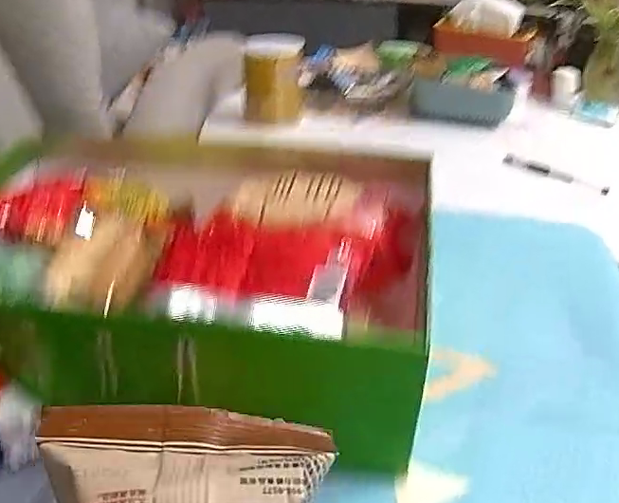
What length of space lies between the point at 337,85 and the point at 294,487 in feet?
3.272

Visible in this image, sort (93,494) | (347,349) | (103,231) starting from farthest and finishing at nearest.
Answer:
(103,231), (347,349), (93,494)

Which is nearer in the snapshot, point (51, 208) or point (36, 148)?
point (51, 208)

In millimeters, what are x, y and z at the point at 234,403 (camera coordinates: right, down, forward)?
(-30, 62, 280)

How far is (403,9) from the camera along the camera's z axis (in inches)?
90.80

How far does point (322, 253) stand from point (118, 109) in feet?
2.114

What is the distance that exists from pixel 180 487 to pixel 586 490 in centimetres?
22.0

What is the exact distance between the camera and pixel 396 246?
34.8 centimetres

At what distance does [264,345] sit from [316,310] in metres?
0.039

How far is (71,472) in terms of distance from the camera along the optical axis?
132 millimetres

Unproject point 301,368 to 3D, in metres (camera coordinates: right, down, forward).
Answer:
(-0.003, 0.044, 0.267)

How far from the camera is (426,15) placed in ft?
7.594

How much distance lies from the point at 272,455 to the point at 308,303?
15.9cm

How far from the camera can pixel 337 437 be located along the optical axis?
280 mm

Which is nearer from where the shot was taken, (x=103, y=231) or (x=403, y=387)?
(x=403, y=387)

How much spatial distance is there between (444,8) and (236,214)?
2144 millimetres

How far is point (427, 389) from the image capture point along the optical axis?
0.341 meters

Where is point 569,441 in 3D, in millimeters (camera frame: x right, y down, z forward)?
(126, 85, 310)

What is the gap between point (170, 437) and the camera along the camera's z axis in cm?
14.0

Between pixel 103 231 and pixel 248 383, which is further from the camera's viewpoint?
pixel 103 231

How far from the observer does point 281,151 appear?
0.447 m

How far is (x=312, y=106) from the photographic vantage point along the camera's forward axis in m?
1.065

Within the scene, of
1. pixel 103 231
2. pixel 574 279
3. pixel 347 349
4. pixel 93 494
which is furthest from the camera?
pixel 574 279
